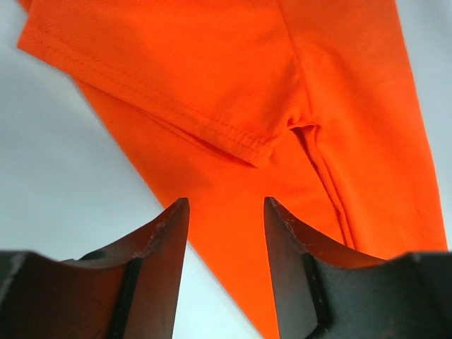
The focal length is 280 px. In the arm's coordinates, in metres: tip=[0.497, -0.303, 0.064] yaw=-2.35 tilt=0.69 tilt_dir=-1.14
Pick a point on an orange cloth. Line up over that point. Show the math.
Orange cloth: at (236, 102)
Spot straight below the gripper: (204, 175)
Gap right in the picture ≈ 0.021 m
Gap up in the picture ≈ 0.051 m
Picture right, in the arm's axes = (cos(yaw), sin(yaw)) = (cos(-2.35), sin(-2.35)) = (-0.703, -0.711)
Picture up, in the arm's axes = (-sin(yaw), cos(yaw)) = (0.711, -0.703)
Move = gap right · picture right + gap up · picture up = 0.021 · (-0.703, -0.711) + 0.051 · (0.711, -0.703) = (0.021, -0.051) m
Goal = tip + move = (0.497, -0.303) + (0.021, -0.051) = (0.518, -0.354) m
Length of the move = √(0.021² + (-0.051)²) = 0.055 m
Already lined up (within 0.02 m)? 0.055 ≥ 0.02, so no
